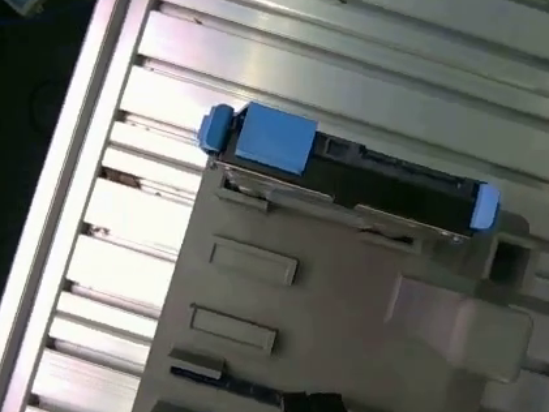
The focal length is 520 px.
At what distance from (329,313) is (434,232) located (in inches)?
5.76

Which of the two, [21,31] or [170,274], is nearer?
[170,274]

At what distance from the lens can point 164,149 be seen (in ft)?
1.149

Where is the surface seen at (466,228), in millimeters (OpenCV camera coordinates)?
(71, 9, 192)

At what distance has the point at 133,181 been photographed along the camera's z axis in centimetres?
35.3

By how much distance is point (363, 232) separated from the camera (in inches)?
12.76

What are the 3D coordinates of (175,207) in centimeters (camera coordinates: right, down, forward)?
(-6.6, 0.1, 34.8)

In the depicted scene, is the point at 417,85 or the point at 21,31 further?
the point at 21,31

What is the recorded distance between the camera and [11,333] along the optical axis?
0.343m

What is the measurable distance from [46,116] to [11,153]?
0.375ft

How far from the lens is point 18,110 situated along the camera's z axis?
46.13 inches

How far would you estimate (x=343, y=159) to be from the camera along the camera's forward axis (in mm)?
194

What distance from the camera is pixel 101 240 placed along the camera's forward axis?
34.7 cm

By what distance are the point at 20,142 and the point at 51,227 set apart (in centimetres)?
93.4

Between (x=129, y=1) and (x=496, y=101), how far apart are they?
0.260 m

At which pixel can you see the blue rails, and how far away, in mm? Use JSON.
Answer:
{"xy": [275, 138], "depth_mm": 189}

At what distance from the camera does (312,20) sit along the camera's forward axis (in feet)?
1.167

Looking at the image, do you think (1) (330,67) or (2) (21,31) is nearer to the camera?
(1) (330,67)
